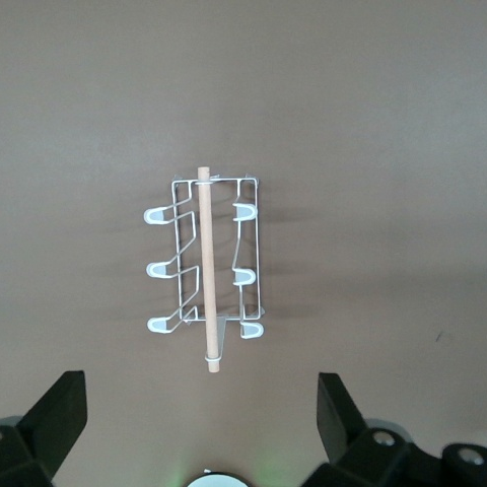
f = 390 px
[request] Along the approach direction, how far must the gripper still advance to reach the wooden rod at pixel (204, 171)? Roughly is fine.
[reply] 0.29 metres
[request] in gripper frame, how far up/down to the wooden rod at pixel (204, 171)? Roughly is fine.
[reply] 0.12 metres up
